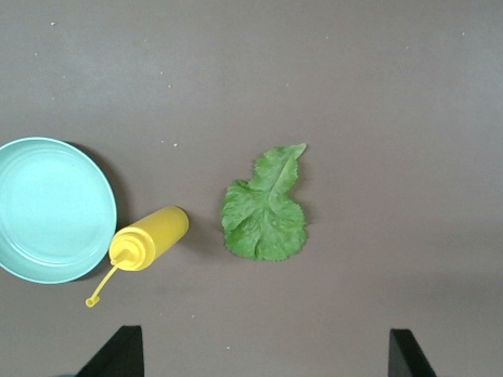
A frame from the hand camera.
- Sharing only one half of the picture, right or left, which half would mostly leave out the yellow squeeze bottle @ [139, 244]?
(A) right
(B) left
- A
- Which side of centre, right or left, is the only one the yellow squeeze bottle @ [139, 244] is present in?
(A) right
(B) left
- B
